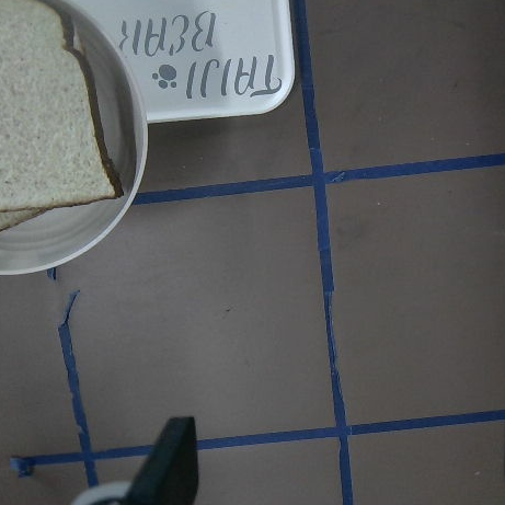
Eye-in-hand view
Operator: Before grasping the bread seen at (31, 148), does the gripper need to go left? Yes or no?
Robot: yes
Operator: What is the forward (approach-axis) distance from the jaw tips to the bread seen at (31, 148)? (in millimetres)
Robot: 151 millimetres
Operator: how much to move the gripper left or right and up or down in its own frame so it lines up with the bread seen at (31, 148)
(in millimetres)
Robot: 177 millimetres to the left, 97 millimetres up
